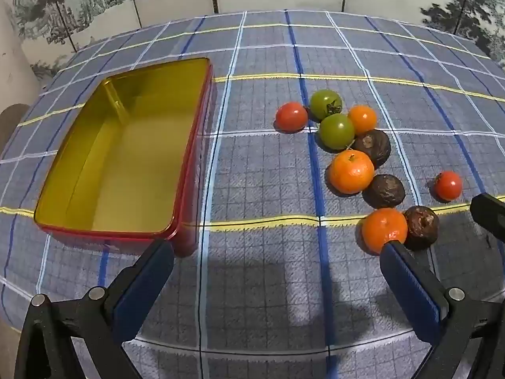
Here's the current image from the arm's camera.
Using the usual image convention with the origin at the top-left corner, which has a smaller row index: the red tomato at (x=291, y=118) or the brown fruit at (x=421, y=218)? The red tomato.
Is the strip of image to the left of the brown fruit at (x=421, y=218) wider than the strip to its right? Yes.
If a cover slid in from the right edge of the image, would the brown fruit at (x=421, y=218) be hidden before or after the red tomato at (x=291, y=118)? Before.
